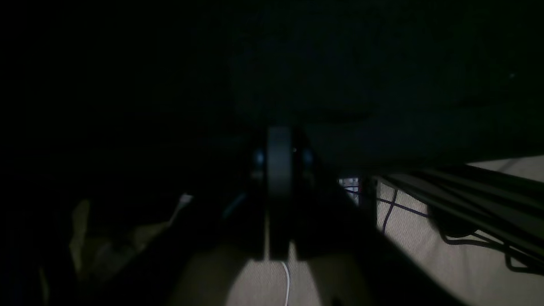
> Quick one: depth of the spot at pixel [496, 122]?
15.1 centimeters.
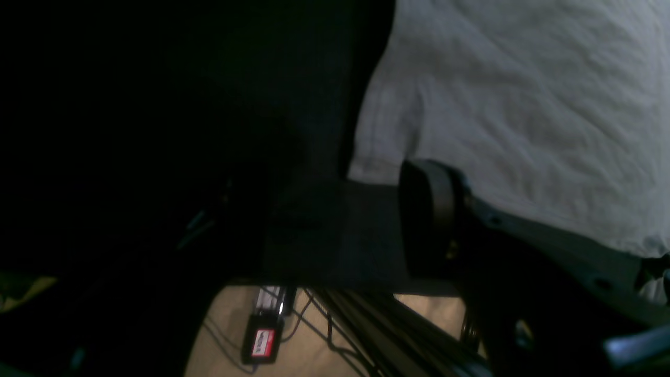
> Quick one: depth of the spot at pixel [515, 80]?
18.6 centimeters.
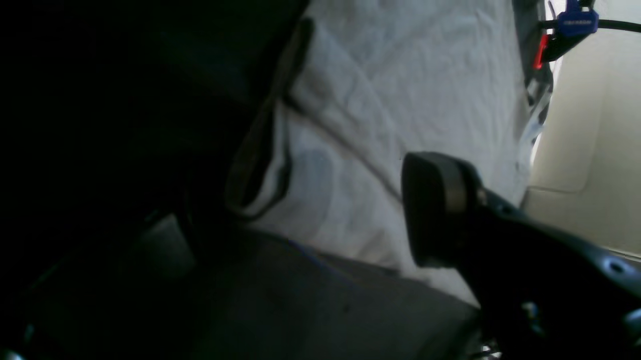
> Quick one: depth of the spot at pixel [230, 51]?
11.1 centimeters.
